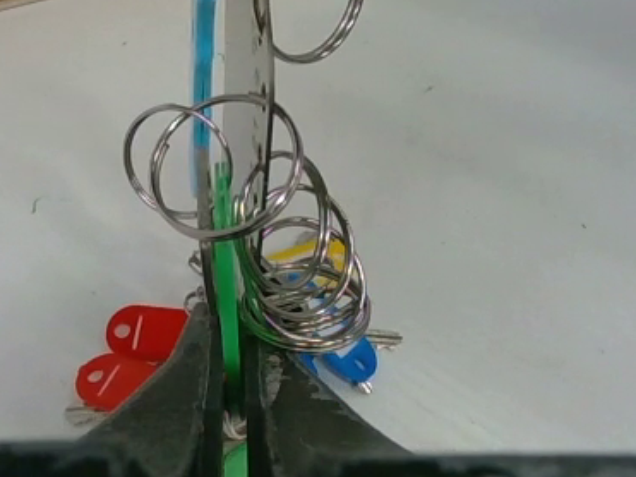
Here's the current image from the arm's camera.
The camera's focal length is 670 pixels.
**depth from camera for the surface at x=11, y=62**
34 centimetres.

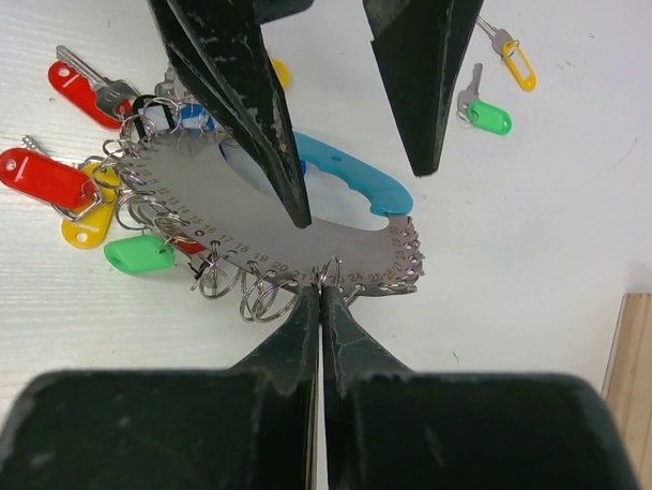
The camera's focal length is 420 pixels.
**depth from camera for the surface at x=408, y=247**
19 centimetres.

